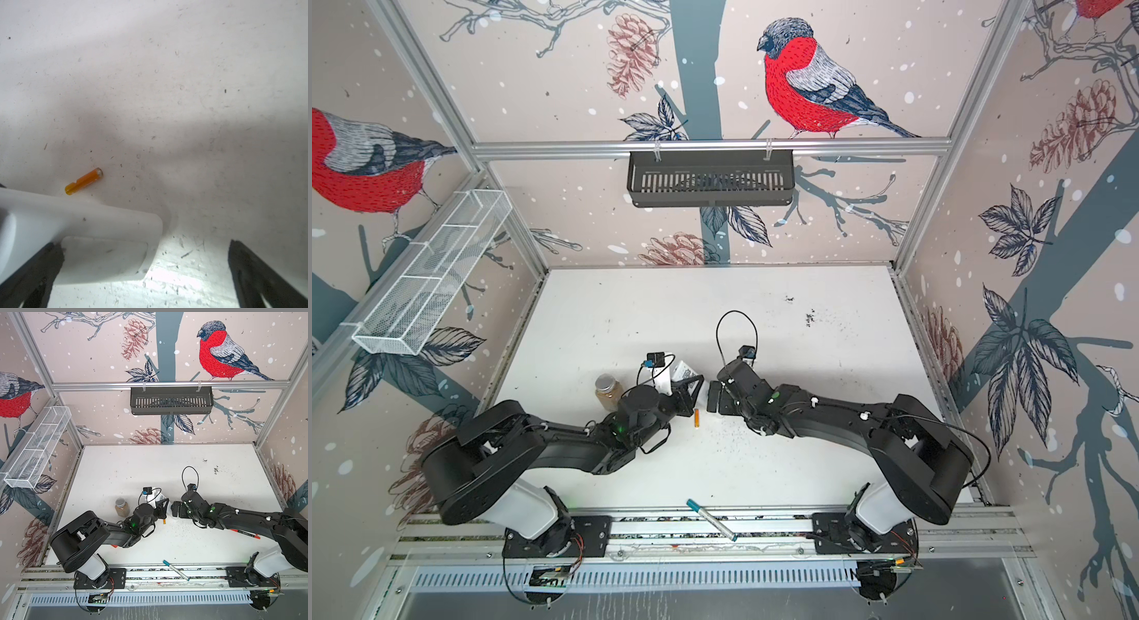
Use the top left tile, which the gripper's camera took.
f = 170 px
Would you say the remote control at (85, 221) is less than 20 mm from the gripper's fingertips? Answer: no
